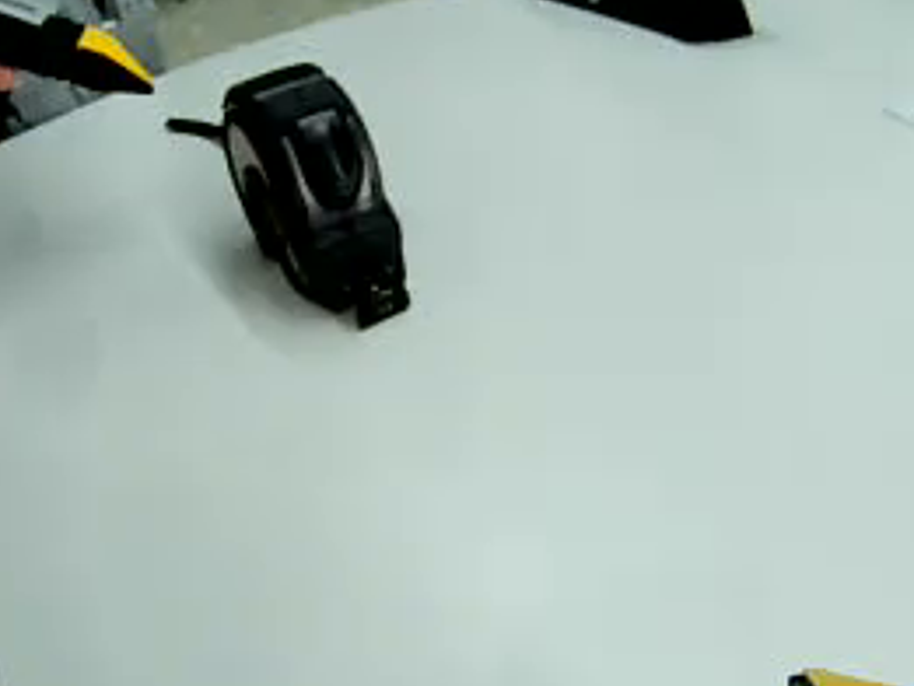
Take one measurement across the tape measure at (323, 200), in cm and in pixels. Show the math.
Real size ≈ 11.2 cm
Edges: (238, 83), (403, 309)
Size in the image = √((403 - 238)² + (309 - 83)²) = 280 px
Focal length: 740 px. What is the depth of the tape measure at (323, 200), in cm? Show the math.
Depth = focal length × real size / size in the image = 740 × 11.2 / 280 = 29.6 cm
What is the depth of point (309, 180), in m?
0.271
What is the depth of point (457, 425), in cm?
24.5
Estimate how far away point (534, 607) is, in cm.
18.7
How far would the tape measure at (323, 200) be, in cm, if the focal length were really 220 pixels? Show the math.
Depth = focal length × real size / size in the image = 220 × 11.2 / 280 = 8.8 cm
